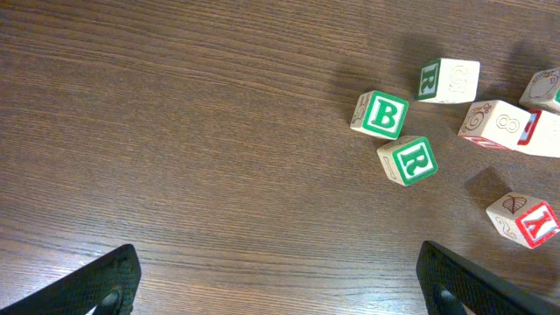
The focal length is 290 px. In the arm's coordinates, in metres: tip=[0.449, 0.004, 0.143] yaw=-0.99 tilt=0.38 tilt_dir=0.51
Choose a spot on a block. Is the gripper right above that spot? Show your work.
Block: pixel (521, 214)
Spot straight below the gripper: (274, 184)
Offset right in the image ~ 0.198 m
Offset up in the image ~ -0.019 m
Image right, in the arm's axes = (cos(yaw), sin(yaw)) = (cos(-0.99), sin(-0.99)) = (0.549, -0.836)
Image up, in the arm's axes = (-sin(yaw), cos(yaw)) = (0.836, 0.549)
Move = offset right * image right + offset up * image up = 0.198 * (0.549, -0.836) + (-0.019) * (0.836, 0.549) = (0.093, -0.176) m
New position = tip + move = (0.449, 0.004) + (0.093, -0.176) = (0.542, -0.172) m
Length of the move = sqrt(0.093**2 + (-0.176)**2) = 0.199 m
Lined up (within 0.02 m)? 0.199 >= 0.02, so no
